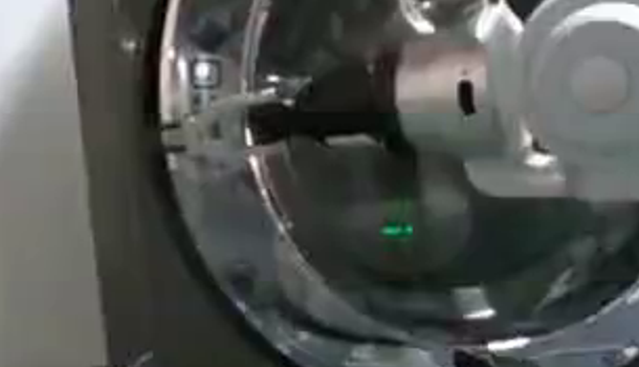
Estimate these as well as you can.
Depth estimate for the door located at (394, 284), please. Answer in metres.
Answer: approximately 0.613 metres
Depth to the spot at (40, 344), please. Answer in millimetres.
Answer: approximately 1220 millimetres
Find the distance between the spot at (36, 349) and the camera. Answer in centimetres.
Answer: approximately 121.8 centimetres
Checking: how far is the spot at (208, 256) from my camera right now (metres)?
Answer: approximately 0.556 metres
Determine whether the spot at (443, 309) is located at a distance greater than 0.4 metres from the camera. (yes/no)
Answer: yes
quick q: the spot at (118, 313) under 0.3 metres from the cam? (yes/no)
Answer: no
